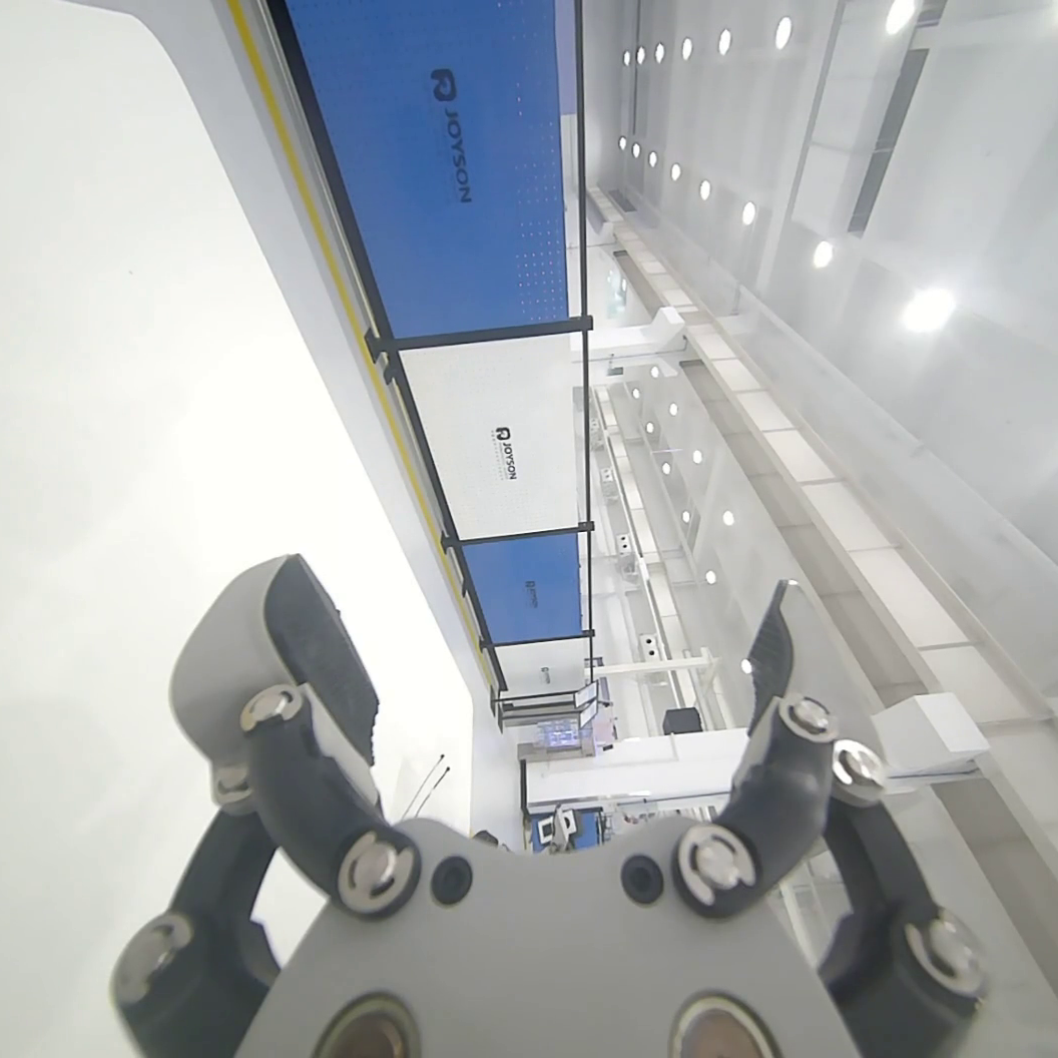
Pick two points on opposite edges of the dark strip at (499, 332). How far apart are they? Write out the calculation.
Physical size ≈ 85.1 cm
Opposite edges: (379, 347), (592, 322)
Size in the image = √((592 - 379)² + (347 - 322)²) = 214 px
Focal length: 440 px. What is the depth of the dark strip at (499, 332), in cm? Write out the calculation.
Depth = focal length · physical size / size in the image = 440 · 85.1 / 214 = 175.0 cm
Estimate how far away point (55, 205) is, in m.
0.178
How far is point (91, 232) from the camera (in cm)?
19.1
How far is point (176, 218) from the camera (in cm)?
23.8
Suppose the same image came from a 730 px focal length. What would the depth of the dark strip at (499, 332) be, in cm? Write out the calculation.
Depth = focal length · physical size / size in the image = 730 · 85.1 / 214 = 290.3 cm
